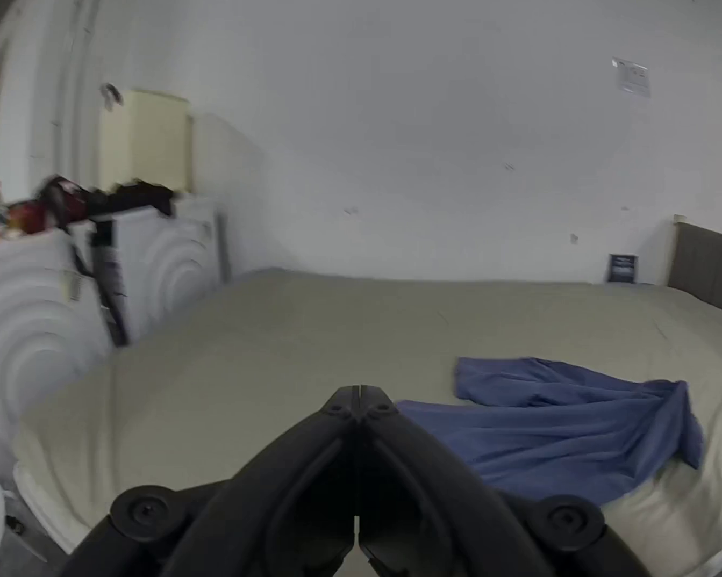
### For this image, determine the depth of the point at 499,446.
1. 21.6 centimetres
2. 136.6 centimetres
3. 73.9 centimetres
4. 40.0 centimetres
4

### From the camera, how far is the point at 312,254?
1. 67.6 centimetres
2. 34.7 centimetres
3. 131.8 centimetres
3

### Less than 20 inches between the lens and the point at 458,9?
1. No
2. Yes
1

